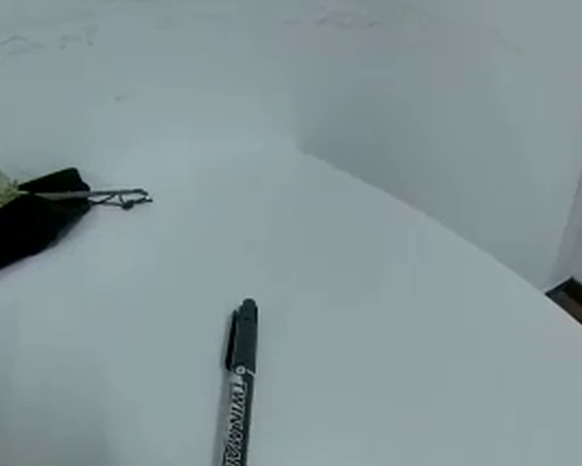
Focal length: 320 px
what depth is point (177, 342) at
Close to 16.1 cm.
